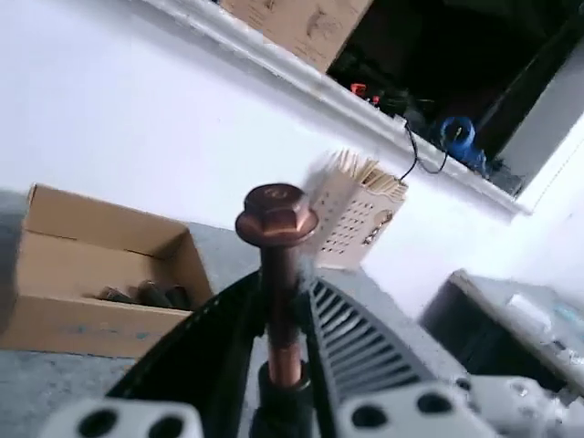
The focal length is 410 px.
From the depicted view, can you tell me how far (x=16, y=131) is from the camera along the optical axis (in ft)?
1.335

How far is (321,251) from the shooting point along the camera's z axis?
704 millimetres

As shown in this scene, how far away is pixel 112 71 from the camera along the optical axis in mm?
436

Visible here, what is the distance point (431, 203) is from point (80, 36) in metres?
0.779

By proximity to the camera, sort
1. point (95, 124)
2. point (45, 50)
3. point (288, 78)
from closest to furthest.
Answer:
point (45, 50)
point (95, 124)
point (288, 78)

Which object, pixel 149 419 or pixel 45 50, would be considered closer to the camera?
pixel 149 419

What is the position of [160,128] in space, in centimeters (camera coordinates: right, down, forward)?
(-15.9, -10.9, 49.7)

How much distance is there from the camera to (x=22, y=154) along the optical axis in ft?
1.381

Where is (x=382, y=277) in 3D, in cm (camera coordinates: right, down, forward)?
(21.9, 14.2, 99.7)

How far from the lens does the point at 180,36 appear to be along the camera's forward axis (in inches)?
18.12

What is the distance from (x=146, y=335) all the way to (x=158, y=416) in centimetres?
26.1

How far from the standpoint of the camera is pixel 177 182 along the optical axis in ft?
1.797

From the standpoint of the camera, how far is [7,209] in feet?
1.313

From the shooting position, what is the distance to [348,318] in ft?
0.333

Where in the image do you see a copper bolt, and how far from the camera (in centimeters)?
(276, 265), 11.2 centimeters

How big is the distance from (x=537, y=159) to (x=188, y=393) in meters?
1.463

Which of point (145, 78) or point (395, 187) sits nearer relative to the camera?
point (145, 78)

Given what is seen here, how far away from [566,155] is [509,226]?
297 millimetres
